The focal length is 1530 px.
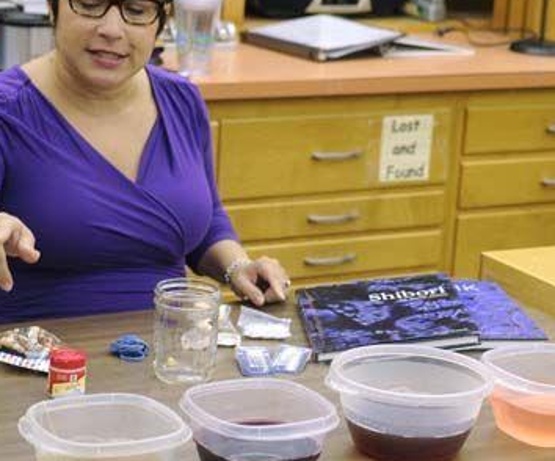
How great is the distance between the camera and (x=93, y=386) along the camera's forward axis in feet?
5.67

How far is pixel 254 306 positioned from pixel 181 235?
7.5 inches

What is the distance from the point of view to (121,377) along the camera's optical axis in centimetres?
176

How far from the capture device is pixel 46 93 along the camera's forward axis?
83.6 inches

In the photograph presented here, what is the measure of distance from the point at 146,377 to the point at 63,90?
0.54 m

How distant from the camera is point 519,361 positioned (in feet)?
5.80

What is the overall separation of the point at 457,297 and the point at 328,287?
175mm

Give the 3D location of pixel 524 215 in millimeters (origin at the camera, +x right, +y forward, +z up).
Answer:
(600, 3721, 36)

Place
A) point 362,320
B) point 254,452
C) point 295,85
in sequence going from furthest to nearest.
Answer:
point 295,85 > point 362,320 > point 254,452

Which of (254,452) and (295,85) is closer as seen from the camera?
(254,452)

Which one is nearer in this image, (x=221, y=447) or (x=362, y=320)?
(x=221, y=447)

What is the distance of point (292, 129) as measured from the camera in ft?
10.9

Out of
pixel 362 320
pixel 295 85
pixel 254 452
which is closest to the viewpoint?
pixel 254 452

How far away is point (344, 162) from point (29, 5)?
2.61 feet

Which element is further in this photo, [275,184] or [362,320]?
[275,184]

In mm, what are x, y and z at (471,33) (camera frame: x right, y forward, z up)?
(512, 4049, 521)

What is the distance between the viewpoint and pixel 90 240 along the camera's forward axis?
6.88 feet

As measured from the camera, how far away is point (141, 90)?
2232 millimetres

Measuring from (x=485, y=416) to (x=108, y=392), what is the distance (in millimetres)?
424

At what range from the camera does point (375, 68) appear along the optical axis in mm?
3477

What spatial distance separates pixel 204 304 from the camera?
180cm

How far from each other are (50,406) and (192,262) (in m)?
0.78

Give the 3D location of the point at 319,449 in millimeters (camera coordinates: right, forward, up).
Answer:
(41, 1512, -216)
